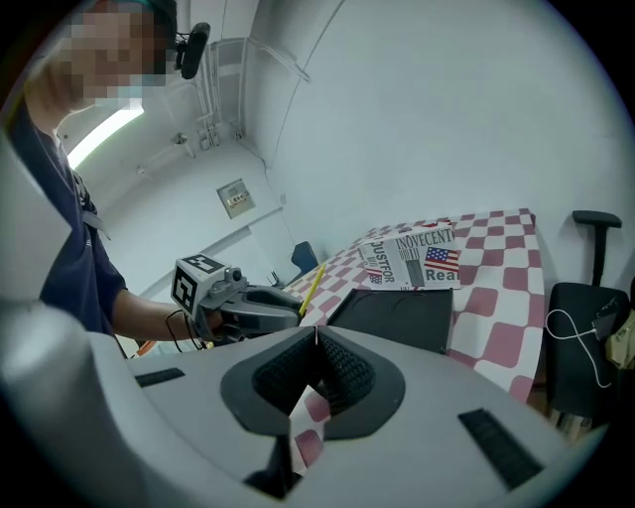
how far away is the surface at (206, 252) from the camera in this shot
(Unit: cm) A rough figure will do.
210 cm or so.
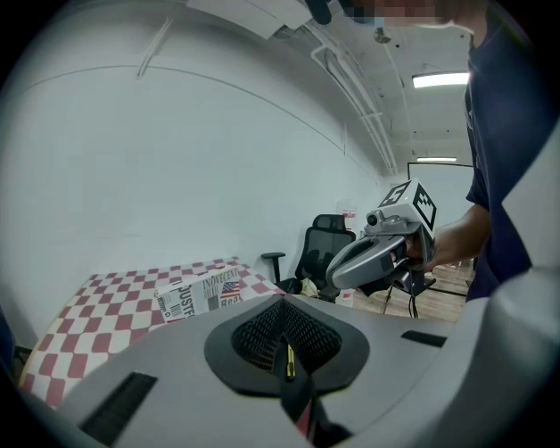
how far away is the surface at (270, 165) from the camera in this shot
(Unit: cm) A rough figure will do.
112 cm or so.
